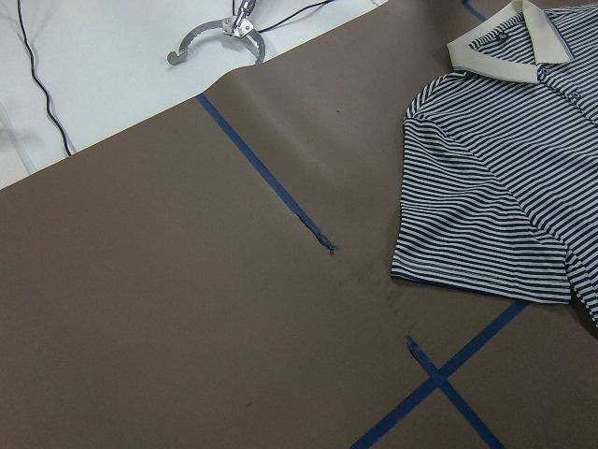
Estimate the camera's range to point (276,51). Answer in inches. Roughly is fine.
28 inches from the camera.
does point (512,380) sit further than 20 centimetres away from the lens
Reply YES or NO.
YES
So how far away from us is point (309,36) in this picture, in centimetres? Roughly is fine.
73 centimetres.
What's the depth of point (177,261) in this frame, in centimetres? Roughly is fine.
Somewhere near 42 centimetres.
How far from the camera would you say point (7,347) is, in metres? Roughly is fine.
Close to 0.38 metres.
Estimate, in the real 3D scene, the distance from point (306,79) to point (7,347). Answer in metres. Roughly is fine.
Estimated: 0.42 metres.
